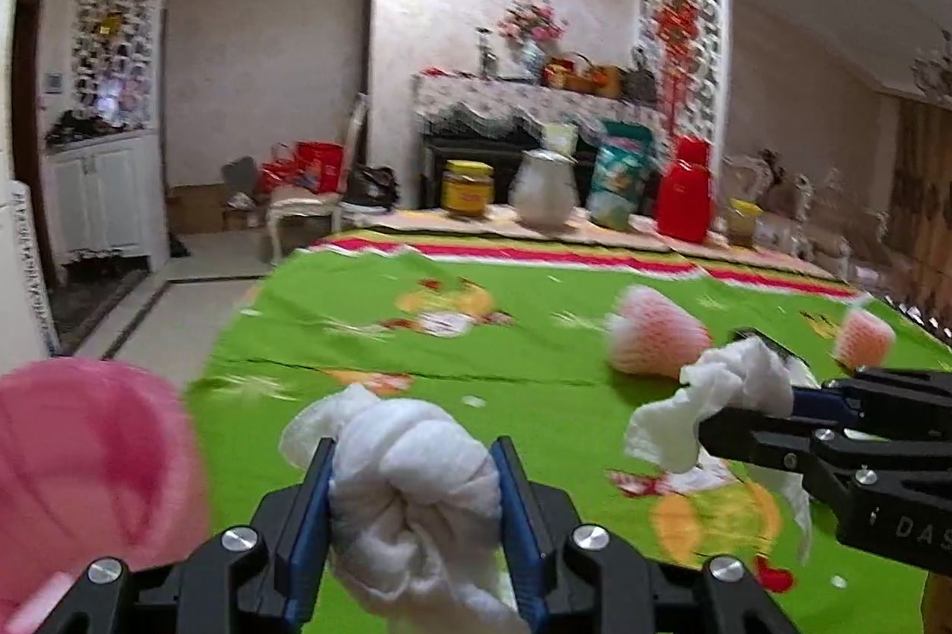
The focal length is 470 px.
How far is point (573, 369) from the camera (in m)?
0.381
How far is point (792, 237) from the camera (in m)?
2.480
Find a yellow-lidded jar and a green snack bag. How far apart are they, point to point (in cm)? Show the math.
Yellow-lidded jar: pixel (466, 180), depth ~ 85.1 cm
Green snack bag: pixel (621, 166), depth ~ 86.3 cm
Difference across the image ~ 34.0 cm
Depth difference = 86.3 - 85.1 = 1.2 cm
Straight-line distance = sqrt(difference across the image**2 + depth difference**2) = sqrt(34.0**2 + 1.2**2) = 34.0 cm
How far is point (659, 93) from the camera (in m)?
2.396
